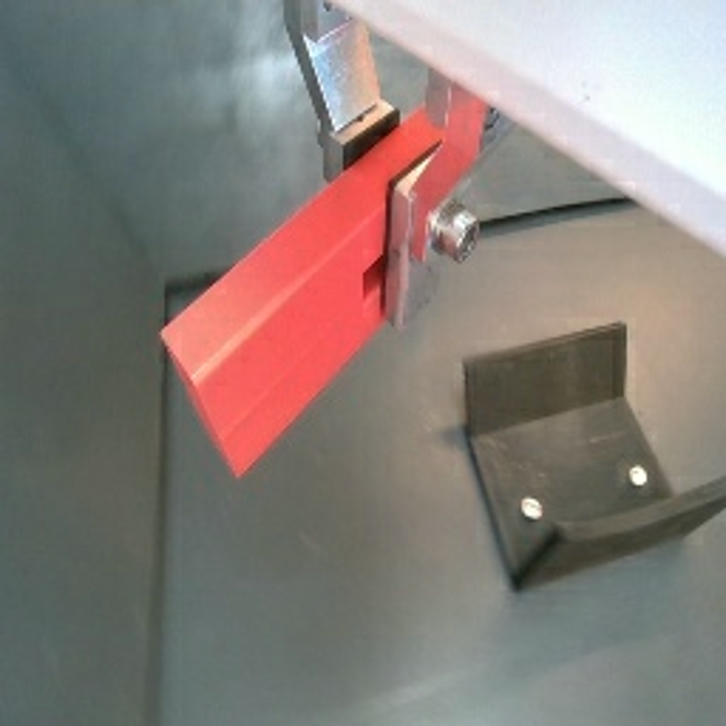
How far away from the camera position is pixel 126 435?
27.5cm

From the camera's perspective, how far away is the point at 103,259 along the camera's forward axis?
312mm

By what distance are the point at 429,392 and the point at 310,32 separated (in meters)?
0.230

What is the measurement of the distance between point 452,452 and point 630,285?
0.670ft

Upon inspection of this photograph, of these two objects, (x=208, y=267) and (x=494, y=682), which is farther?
(x=208, y=267)

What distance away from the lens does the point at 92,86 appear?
0.324 metres

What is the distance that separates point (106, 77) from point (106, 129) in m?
0.027

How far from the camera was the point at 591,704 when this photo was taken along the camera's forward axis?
0.239 metres

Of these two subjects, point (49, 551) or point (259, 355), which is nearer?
point (259, 355)

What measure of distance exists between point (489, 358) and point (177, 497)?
0.214m

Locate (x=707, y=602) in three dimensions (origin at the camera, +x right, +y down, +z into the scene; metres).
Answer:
(0.210, 0.106, 0.262)

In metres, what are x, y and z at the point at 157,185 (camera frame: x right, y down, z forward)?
(-0.153, -0.105, 0.342)

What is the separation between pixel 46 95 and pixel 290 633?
331 mm

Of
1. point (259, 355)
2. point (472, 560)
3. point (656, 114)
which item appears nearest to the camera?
point (656, 114)

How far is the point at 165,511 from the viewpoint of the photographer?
0.924ft

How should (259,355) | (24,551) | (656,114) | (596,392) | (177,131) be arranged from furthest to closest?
(177,131), (596,392), (24,551), (259,355), (656,114)

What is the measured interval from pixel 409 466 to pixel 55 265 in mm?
248

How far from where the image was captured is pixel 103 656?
221mm

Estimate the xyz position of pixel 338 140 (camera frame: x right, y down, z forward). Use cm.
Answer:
(-0.5, -5.1, 13.3)

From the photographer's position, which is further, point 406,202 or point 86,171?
point 86,171

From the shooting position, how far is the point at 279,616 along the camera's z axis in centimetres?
25.6

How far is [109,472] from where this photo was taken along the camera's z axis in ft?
0.845

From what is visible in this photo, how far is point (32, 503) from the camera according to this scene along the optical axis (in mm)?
220
